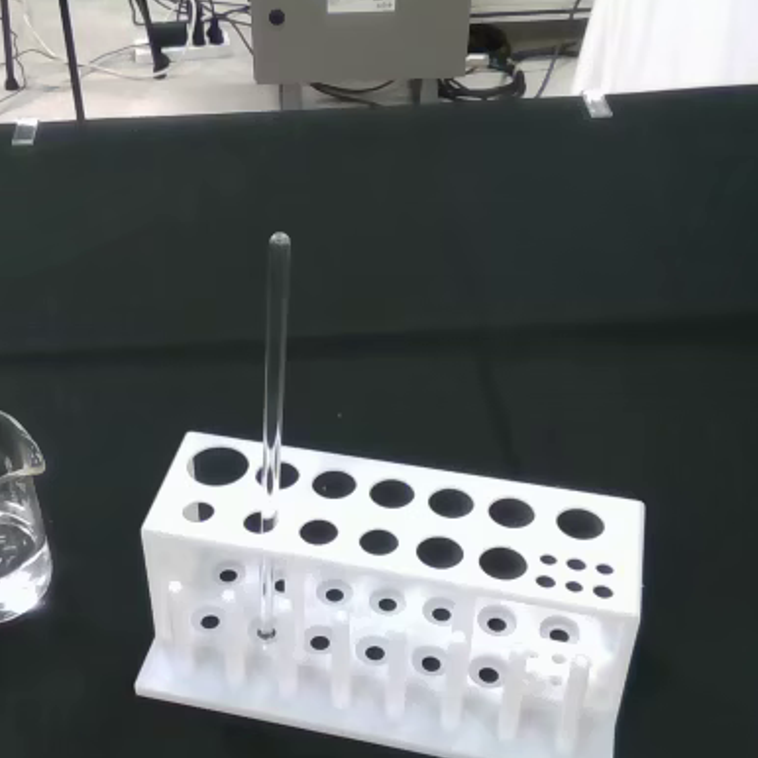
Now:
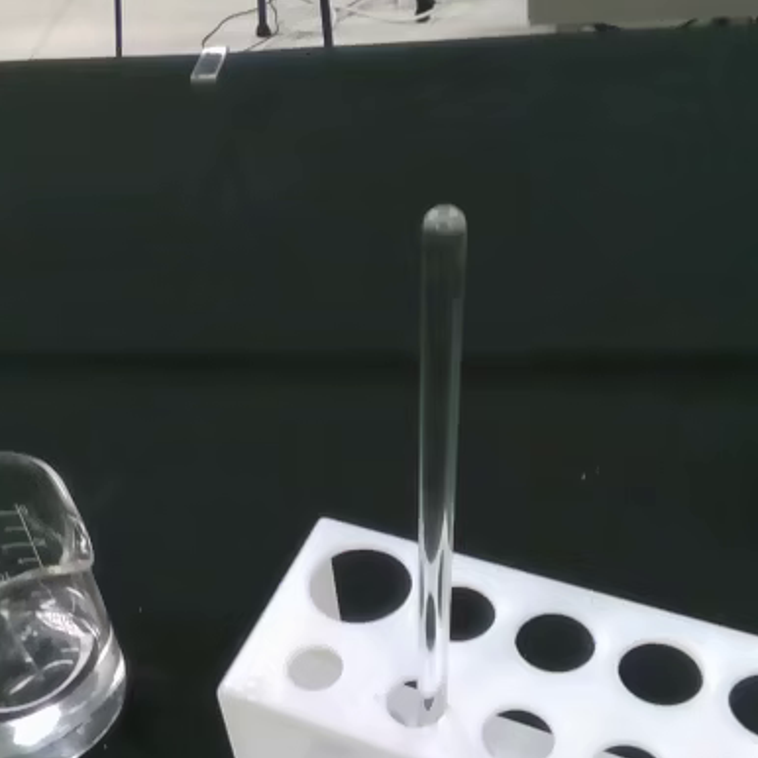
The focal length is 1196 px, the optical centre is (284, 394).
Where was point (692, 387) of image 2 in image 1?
[404, 355]
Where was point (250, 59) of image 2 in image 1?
[56, 128]
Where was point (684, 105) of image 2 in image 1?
[388, 164]
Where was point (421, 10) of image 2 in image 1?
[158, 68]
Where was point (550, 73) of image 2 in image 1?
[292, 141]
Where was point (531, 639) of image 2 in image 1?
[320, 484]
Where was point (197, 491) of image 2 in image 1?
[77, 443]
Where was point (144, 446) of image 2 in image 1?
[31, 417]
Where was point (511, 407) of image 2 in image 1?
[289, 374]
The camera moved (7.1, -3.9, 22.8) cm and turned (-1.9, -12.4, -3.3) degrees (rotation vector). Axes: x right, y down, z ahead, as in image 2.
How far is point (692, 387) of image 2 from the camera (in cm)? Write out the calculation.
Same point in image 1: (404, 355)
Lens distortion: small
With the camera's turn undone = (404, 355) rotated by (1.9, 12.4, 3.3) degrees = (679, 327)
Disparity in y = 327 − 387 = -60 px
Pixels from centre = 327 − 394 = -67 px
Depth = (focal length × move down − pixels from centre × move ahead) ÷ disparity = (1196 × (-3.9) − (-67) × 22.8) ÷ (-60) = (-4664.4 − (-1527.6)) ÷ (-60) = -3136.8 ÷ (-60) = 52.3 cm
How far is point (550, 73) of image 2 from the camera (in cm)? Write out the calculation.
Same point in image 1: (292, 141)
Lens distortion: small
With the camera's turn undone = (292, 141) rotated by (1.9, 12.4, 3.3) degrees = (573, 100)
Disparity in y = 100 − 73 = 27 px
Pixels from centre = 100 − 394 = -294 px
Depth = (focal length × move down − pixels from centre × move ahead) ÷ disparity = (1196 × (-3.9) − (-294) × 22.8) ÷ 27 = (-4664.4 − (-6703.2)) ÷ 27 = 2038.8 ÷ 27 = 75.5 cm
